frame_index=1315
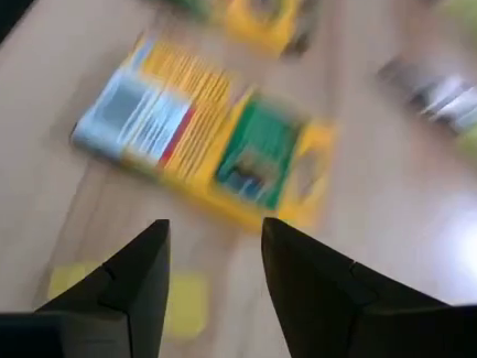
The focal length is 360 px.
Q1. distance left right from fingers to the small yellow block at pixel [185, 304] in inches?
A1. left 0.5 in

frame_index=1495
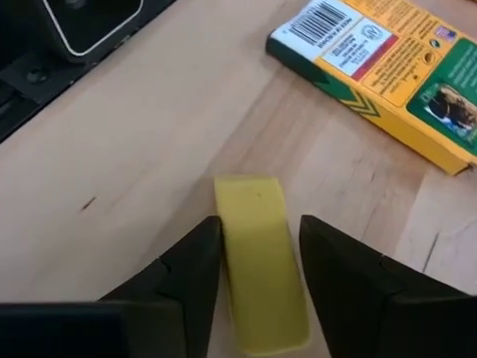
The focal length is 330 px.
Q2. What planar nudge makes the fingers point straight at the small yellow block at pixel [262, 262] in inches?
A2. left 0.1 in and down 0.2 in

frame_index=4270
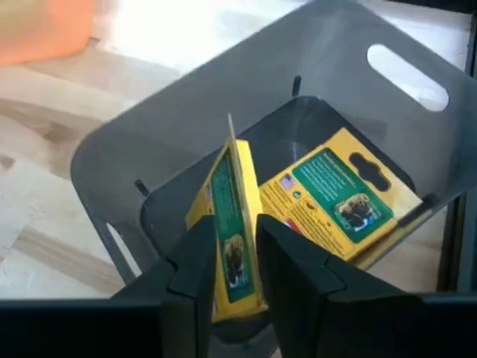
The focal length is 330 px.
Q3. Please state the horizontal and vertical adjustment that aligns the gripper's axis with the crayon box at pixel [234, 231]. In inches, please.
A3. left 0.1 in and down 0.3 in

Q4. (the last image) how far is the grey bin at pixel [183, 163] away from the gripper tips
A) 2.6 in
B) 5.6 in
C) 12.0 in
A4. B

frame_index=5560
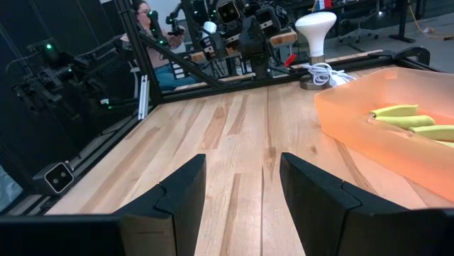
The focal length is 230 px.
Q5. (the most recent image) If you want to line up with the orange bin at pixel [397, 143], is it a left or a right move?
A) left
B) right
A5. B

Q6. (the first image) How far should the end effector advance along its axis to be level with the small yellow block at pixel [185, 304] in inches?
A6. 0.6 in

